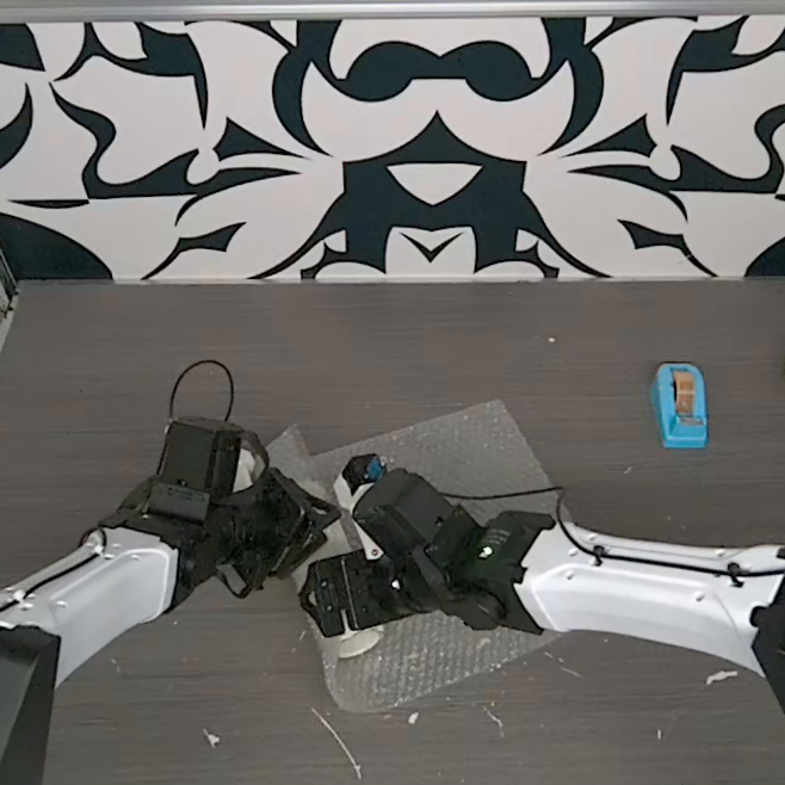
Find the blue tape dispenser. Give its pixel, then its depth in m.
(681, 389), 1.064 m
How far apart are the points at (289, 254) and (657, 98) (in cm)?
51.3
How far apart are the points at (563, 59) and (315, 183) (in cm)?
33.6
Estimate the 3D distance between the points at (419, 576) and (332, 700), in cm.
22.4
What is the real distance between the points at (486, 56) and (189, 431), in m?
0.563
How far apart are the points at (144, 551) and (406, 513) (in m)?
0.190
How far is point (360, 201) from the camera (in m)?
1.168
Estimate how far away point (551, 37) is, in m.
1.007
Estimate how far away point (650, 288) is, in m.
1.244
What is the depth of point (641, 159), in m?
1.130
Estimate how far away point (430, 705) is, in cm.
87.4
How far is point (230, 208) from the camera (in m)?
1.175
